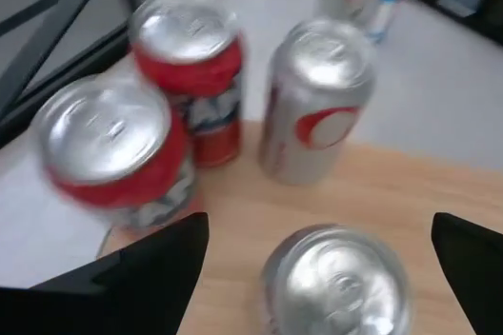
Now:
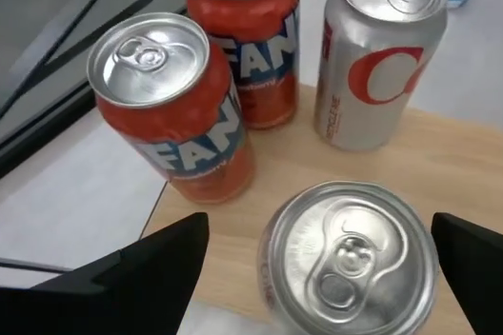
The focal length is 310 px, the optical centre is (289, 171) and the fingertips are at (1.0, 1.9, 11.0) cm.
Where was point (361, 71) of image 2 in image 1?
[306, 125]
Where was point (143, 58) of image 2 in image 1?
[98, 124]
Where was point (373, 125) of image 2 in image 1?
[316, 164]
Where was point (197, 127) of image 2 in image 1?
[158, 190]
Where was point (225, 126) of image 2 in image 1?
[183, 182]
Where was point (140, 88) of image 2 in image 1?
[98, 155]
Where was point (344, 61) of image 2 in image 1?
[290, 115]
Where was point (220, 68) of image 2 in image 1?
[179, 130]
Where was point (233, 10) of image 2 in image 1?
[188, 73]
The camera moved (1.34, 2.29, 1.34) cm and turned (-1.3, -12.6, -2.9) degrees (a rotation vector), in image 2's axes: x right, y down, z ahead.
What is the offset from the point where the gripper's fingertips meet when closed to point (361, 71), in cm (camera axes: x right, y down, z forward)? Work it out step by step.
Match in image 1: (306, 125)
Lens distortion: small
With the camera's turn undone = (306, 125) rotated by (1.3, 12.6, 2.9) degrees = (379, 119)
Shift in y = 119 - 71 = 48 px
Pixels from centre = 119 - 171 = -52 px
Depth = (focal length * move down - pixels from centre * move ahead) / shift = (310 * 2.29 - (-52) * 1.34) / 48 = (709.9 - (-69.68)) / 48 = 779.58 / 48 = 16.2 cm
Right of the camera = (x - centre x) * depth / focal length = (361 - 289) * 16.2 / 310 = 3.8 cm
Down from the camera = (y - centre y) * depth / focal length = (71 - 171) * 16.2 / 310 = -5.2 cm
From the fingertips = (right, down, depth) - fingertips = (3.8, -5.2, 16.2) - (1.0, 1.9, 11.0) = (2.8, -7.1, 5.2) cm
Between the fingers? no
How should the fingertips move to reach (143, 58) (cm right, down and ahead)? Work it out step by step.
Match in image 1: (98, 124)
Lens distortion: small
With the camera's turn undone = (98, 124) rotated by (1.3, 12.6, 2.9) degrees = (184, 115)
Shift in y = 115 - 58 = 57 px
Pixels from centre = 115 - 171 = -56 px
Depth = (focal length * move down - pixels from centre * move ahead) / shift = (310 * 2.29 - (-56) * 1.34) / 57 = (709.9 - (-75.04)) / 57 = 784.94 / 57 = 13.8 cm
Right of the camera = (x - centre x) * depth / focal length = (143 - 289) * 13.8 / 310 = -6.5 cm
Down from the camera = (y - centre y) * depth / focal length = (58 - 171) * 13.8 / 310 = -5.0 cm
From the fingertips = (right, down, depth) - fingertips = (-6.5, -5.0, 13.8) - (1.0, 1.9, 11.0) = (-7.5, -6.9, 2.8) cm
Between the fingers? no
